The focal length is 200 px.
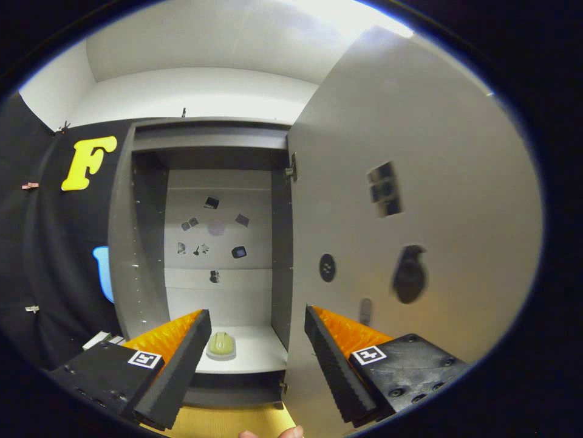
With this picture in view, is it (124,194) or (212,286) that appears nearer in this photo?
(124,194)

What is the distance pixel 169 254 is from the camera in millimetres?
513

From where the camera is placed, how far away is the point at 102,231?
51.0 centimetres

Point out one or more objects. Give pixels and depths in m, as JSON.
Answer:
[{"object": "cabinet shelf", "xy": [259, 356], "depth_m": 0.378}]

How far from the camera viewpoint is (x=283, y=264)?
50.1 cm

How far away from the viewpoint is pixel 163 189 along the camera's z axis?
1.687 ft

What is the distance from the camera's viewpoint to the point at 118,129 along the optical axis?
611 millimetres

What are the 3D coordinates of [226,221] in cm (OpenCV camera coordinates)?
(-19.7, 0.7, 58.7)

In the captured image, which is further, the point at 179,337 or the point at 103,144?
the point at 103,144

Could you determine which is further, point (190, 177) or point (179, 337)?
point (190, 177)

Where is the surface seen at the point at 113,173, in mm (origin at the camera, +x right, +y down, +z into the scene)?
(-730, -237, 568)

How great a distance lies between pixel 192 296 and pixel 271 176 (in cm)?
51.3

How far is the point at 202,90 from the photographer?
935mm

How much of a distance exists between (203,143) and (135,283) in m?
0.377

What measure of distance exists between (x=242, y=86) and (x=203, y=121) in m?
1.082

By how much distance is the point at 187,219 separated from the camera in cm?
54.9

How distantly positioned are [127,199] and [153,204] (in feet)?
0.458

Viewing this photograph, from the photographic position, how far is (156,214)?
1.535ft
